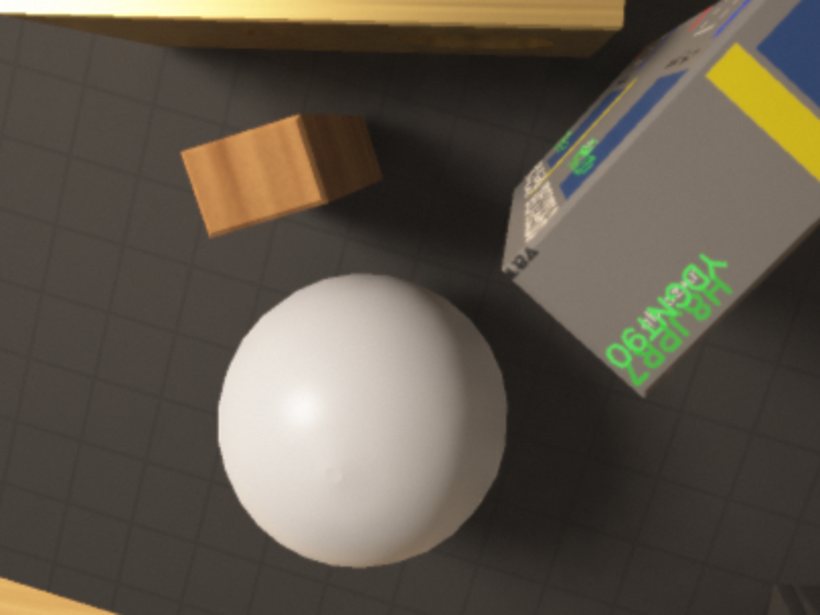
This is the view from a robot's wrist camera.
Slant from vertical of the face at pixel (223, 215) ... 90 deg
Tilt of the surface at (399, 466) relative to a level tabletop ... 23 deg
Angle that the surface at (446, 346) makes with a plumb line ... 26 deg
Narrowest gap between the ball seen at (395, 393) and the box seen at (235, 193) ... 15 mm
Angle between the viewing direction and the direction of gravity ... 15 deg
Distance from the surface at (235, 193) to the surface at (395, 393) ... 43 mm
